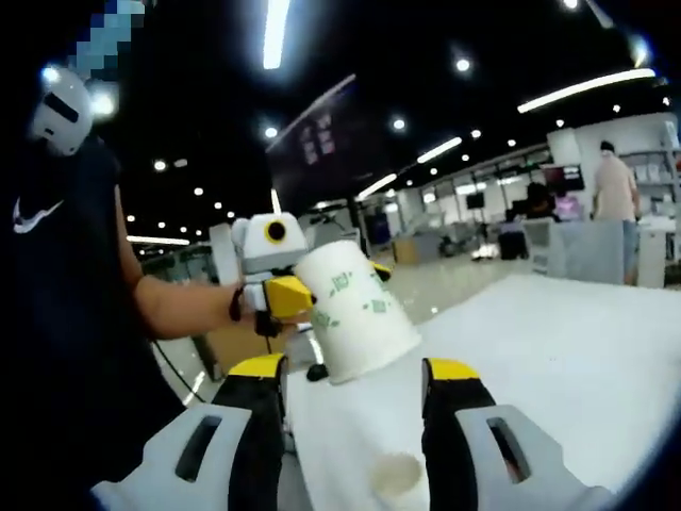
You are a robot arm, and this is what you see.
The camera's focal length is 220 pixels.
nearer the camera, point 491,352 or point 459,128 - point 491,352
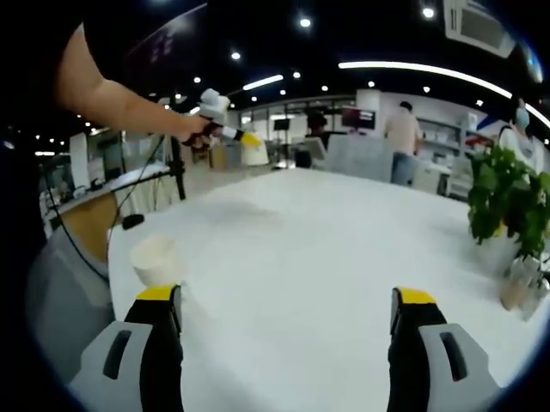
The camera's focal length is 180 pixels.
nearer the camera, point 160,254 or point 134,174 - point 160,254
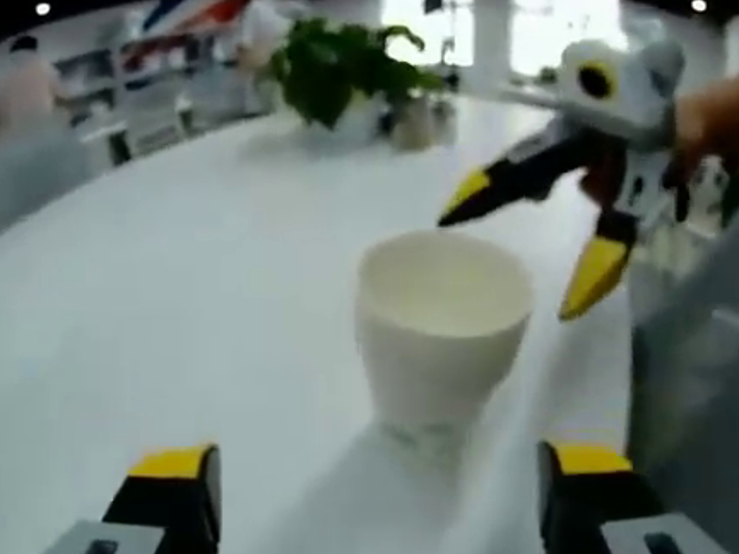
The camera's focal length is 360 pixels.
nearer the camera, point 390,159 or point 488,272 - point 488,272
